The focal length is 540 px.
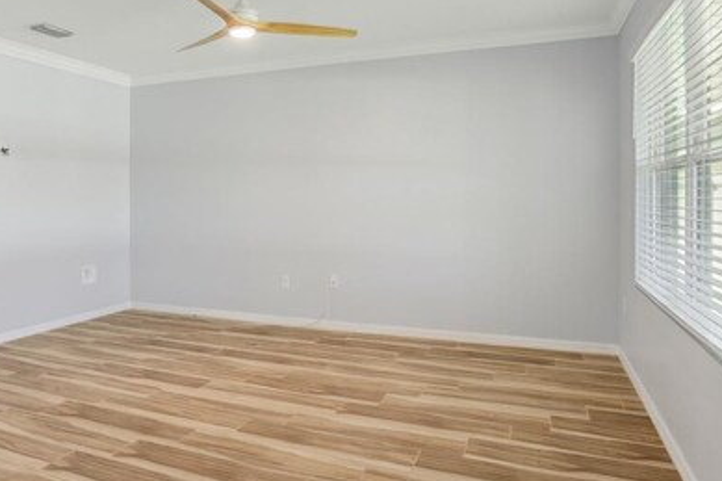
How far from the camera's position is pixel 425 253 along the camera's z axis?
16.0 feet

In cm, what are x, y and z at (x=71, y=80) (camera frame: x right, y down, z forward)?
(-287, -158, 489)

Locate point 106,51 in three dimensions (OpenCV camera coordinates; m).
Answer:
(-2.32, -1.72, 4.52)

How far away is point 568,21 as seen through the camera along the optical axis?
4.24 m

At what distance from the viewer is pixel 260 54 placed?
484 cm

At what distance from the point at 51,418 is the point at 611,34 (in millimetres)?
4762

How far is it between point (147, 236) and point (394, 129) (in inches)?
116

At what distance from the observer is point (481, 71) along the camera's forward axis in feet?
15.3

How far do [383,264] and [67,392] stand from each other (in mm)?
2766

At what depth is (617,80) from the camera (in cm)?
441

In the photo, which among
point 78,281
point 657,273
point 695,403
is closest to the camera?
point 695,403

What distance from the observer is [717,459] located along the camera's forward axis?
2.20m

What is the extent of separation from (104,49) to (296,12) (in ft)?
6.50

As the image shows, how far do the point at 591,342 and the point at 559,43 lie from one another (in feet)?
7.84

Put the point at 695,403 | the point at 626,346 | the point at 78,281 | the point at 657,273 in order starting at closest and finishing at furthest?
the point at 695,403 < the point at 657,273 < the point at 626,346 < the point at 78,281

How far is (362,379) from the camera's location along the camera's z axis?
3.81m

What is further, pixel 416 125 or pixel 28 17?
pixel 416 125

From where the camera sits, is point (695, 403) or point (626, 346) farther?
point (626, 346)

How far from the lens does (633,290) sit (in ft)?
12.6

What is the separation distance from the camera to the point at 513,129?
4.64 meters

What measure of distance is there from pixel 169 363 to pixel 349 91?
2847 mm

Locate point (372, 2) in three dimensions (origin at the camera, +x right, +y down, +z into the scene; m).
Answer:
(0.07, -1.64, 3.63)

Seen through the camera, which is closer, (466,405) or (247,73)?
(466,405)
